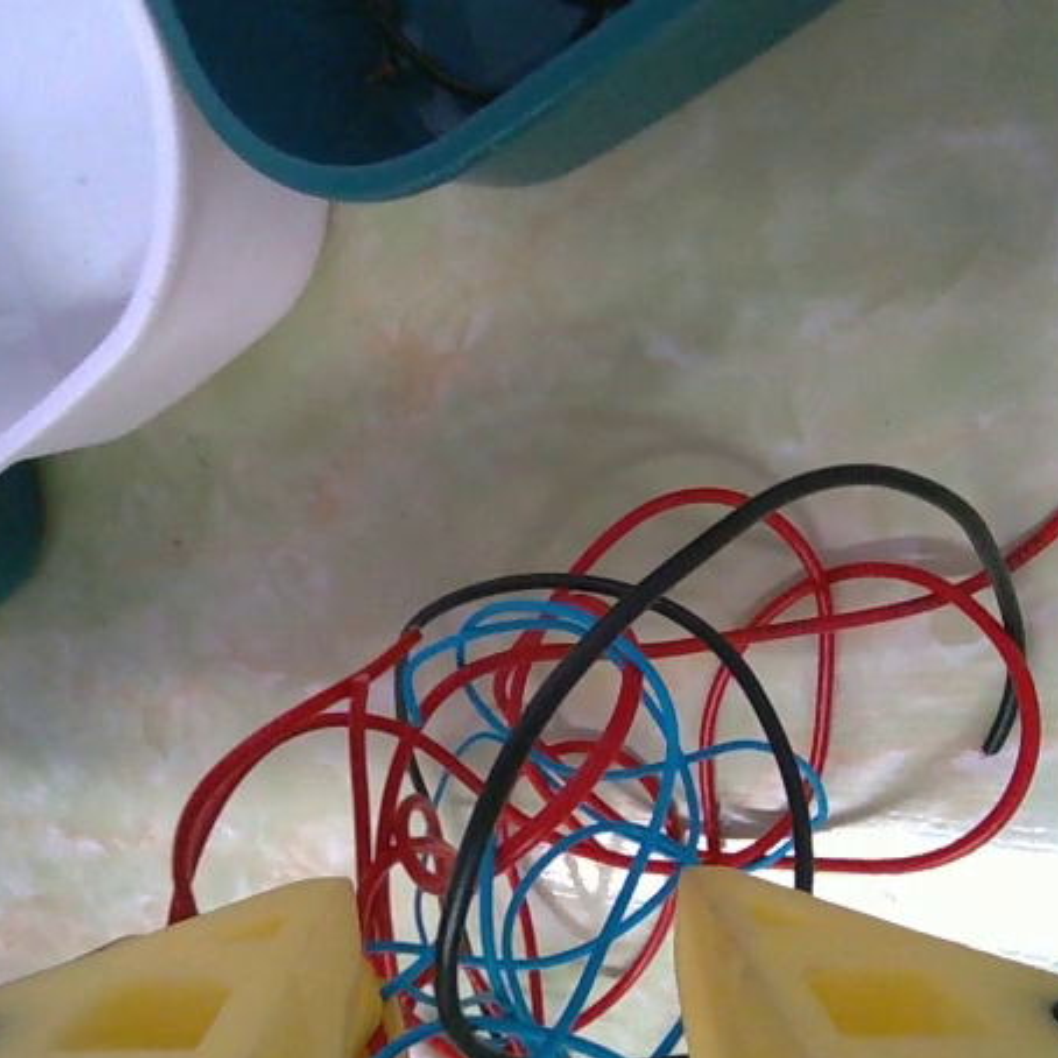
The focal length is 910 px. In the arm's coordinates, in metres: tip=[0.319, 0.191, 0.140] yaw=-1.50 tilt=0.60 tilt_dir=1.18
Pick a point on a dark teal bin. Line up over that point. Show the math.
Dark teal bin: at (278, 71)
Spot straight below the gripper: (808, 637)
Gap right in the picture ≈ -0.095 m
Gap up in the picture ≈ 0.118 m
Picture right, in the arm's axes = (cos(yaw), sin(yaw)) = (cos(-1.50), sin(-1.50)) = (0.071, -0.997)
Picture up, in the arm's axes = (-sin(yaw), cos(yaw)) = (0.997, 0.071)
Move = gap right × picture right + gap up × picture up = -0.095 × (0.071, -0.997) + 0.118 × (0.997, 0.071) = (0.111, 0.103) m
New position = tip + move = (0.319, 0.191) + (0.111, 0.103) = (0.430, 0.294) m
Length of the move = √(0.111² + 0.103²) = 0.151 m
Lined up already (within 0.02 m)? 0.151 ≥ 0.02, so no
